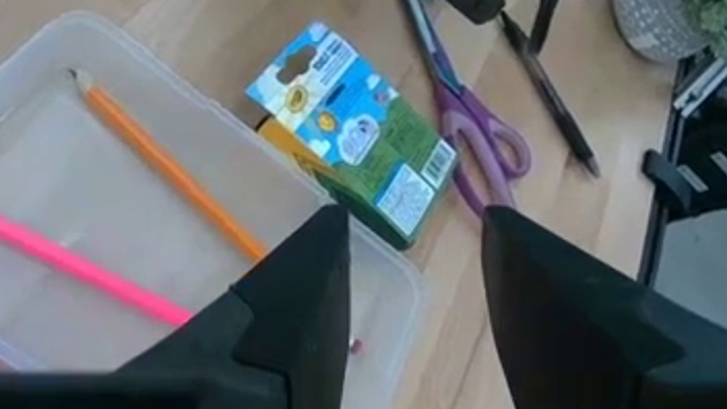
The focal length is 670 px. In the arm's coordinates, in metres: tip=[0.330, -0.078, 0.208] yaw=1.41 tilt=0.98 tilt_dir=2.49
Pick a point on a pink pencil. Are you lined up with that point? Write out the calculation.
Pink pencil: pixel (69, 259)
Where the gripper would land, going straight down: (79, 369)
Offset right in the image: about -0.014 m
Offset up in the image: about 0.040 m
Image right, in the arm's axes = (cos(yaw), sin(yaw)) = (cos(1.41), sin(1.41)) = (0.160, 0.987)
Image up, in the arm's axes = (-sin(yaw), cos(yaw)) = (-0.987, 0.160)
Move = offset right * image right + offset up * image up = -0.014 * (0.160, 0.987) + 0.040 * (-0.987, 0.160) = (-0.042, -0.007) m
New position = tip + move = (0.330, -0.078) + (-0.042, -0.007) = (0.288, -0.085) m
Distance to move = sqrt((-0.042)^2 + (-0.007)^2) = 0.043 m
Lined up (within 0.02 m)? 0.043 >= 0.02, so no
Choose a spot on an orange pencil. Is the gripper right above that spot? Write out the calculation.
Orange pencil: pixel (172, 174)
Where the gripper would land, going straight down: (79, 369)
Offset right in the image: about 0.025 m
Offset up in the image: about 0.086 m
Image right, in the arm's axes = (cos(yaw), sin(yaw)) = (cos(1.41), sin(1.41)) = (0.160, 0.987)
Image up, in the arm's axes = (-sin(yaw), cos(yaw)) = (-0.987, 0.160)
Move = offset right * image right + offset up * image up = 0.025 * (0.160, 0.987) + 0.086 * (-0.987, 0.160) = (-0.081, 0.038) m
New position = tip + move = (0.330, -0.078) + (-0.081, 0.038) = (0.249, -0.040) m
Distance to move = sqrt((-0.081)^2 + 0.038^2) = 0.089 m
Lined up (within 0.02 m)? 0.089 >= 0.02, so no
